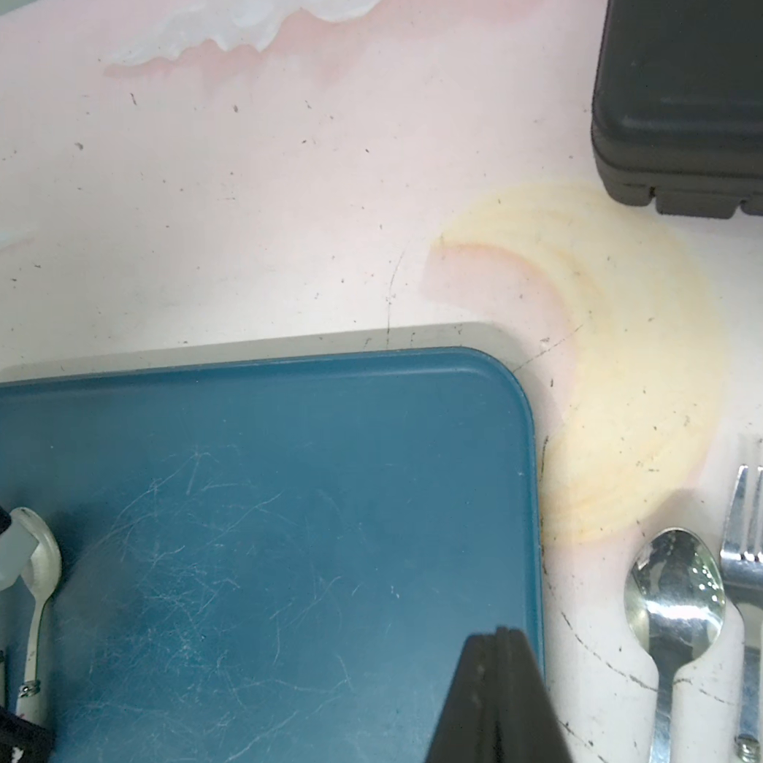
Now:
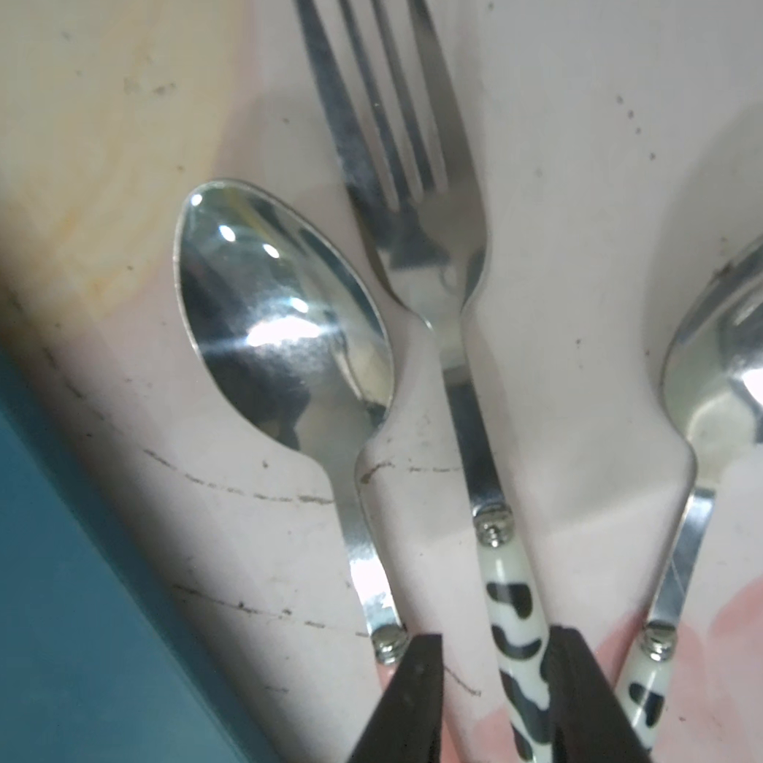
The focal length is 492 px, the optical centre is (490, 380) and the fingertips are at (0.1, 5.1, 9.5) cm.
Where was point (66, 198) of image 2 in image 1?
[589, 492]
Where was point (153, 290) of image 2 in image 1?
[606, 542]
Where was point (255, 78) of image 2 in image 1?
[695, 481]
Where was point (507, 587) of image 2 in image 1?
out of view
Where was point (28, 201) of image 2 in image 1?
[572, 487]
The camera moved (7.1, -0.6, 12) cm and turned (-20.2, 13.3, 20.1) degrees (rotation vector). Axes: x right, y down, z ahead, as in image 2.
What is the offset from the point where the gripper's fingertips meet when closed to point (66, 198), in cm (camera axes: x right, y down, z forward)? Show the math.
Same point in image 1: (589, 492)
Lens distortion: small
Corrected for the turn = (589, 492) rotated by (20.2, -13.3, -20.1) degrees = (476, 299)
Disparity in x = 476 - 66 = 410 px
Pixels from centre = 476 - 490 = -14 px
Depth = (focal length × move right - pixels from centre × move ahead) / disparity = (492 × 7.1 - (-14) × 12) / 410 = (3493.2 - (-168)) / 410 = 3661.2 / 410 = 8.9 cm
Right of the camera ≈ -7.7 cm
Down from the camera ≈ -3.1 cm
Offset = (right, down, depth) - fingertips = (-7.7, -3.1, 8.9) - (0.1, 5.1, 9.5) = (-7.8, -8.2, -0.6) cm
Between the fingers? no
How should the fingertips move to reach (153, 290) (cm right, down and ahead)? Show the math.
Same point in image 1: (606, 542)
Lens distortion: small
Corrected for the turn = (606, 542) rotated by (20.2, -13.3, -20.1) degrees = (504, 337)
Disparity in x = 504 - 153 = 351 px
Pixels from centre = 504 - 490 = 14 px
Depth = (focal length × move right - pixels from centre × move ahead) / disparity = (492 × 7.1 - 14 × 12) / 351 = (3493.2 - 168) / 351 = 3325.2 / 351 = 9.5 cm
Right of the camera = (x - centre x) × depth / focal length = (153 - 490) × 9.5 / 492 = -6.5 cm
Down from the camera = (y - centre y) × depth / focal length = (290 - 380) × 9.5 / 492 = -1.7 cm
Offset = (right, down, depth) - fingertips = (-6.5, -1.7, 9.5) - (0.1, 5.1, 9.5) = (-6.6, -6.8, 0.0) cm
Between the fingers? no
